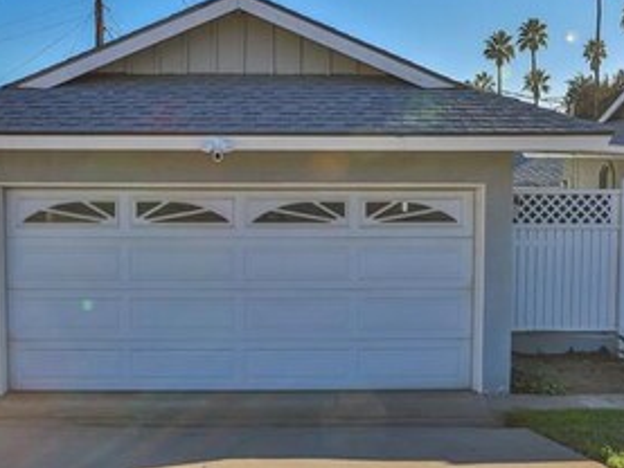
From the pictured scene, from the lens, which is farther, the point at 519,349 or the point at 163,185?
the point at 519,349

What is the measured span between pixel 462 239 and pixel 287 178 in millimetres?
1935

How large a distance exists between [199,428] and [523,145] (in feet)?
13.5

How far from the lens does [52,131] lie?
728cm

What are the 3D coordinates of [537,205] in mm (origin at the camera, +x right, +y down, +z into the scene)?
(2775, -360, 9788)

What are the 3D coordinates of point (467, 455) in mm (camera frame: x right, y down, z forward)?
(1258, 1800, 6539)

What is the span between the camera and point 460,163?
8.01 m

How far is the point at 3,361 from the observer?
25.9ft

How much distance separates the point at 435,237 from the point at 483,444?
2.21m

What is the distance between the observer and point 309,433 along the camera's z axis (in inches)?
278

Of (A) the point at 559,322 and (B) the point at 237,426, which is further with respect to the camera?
(A) the point at 559,322

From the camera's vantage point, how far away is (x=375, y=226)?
8123mm

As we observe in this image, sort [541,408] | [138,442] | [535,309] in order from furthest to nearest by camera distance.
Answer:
[535,309], [541,408], [138,442]

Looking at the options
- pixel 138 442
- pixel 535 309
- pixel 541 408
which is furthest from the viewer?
pixel 535 309

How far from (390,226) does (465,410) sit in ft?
6.40

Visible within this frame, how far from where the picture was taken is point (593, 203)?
9794mm

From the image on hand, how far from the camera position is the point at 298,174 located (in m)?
7.92

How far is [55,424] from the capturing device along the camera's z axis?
23.4ft

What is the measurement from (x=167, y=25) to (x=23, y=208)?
8.86 ft

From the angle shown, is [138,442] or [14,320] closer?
[138,442]

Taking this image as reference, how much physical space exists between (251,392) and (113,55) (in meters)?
4.17

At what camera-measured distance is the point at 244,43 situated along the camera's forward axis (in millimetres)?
9167

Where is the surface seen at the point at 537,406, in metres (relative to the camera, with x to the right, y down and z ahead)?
(2.22, 1.69, 7.94)
